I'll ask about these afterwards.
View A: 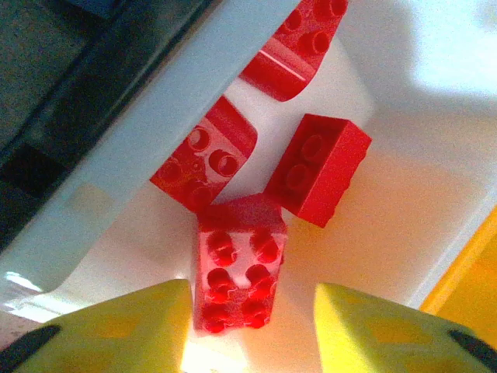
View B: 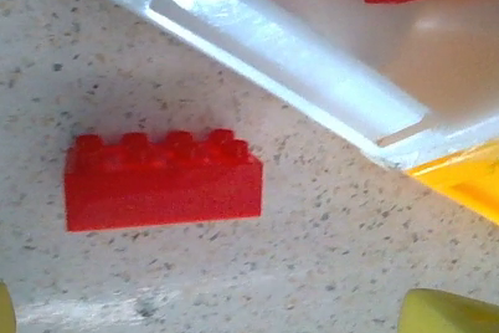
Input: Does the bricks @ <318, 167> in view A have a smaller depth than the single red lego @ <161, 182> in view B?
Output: yes
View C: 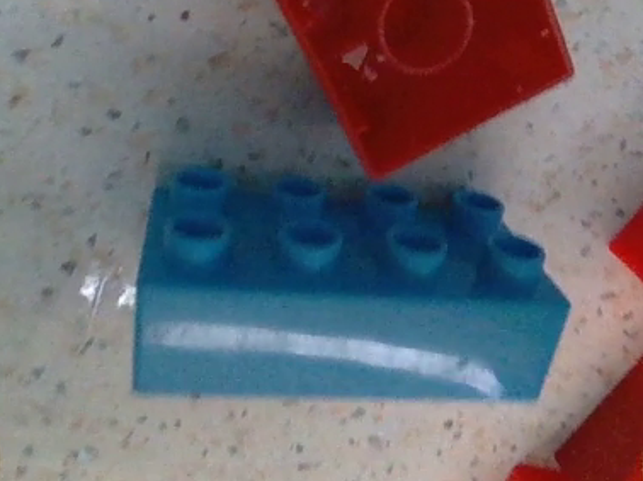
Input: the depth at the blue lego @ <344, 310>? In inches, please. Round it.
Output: approx. 4 inches
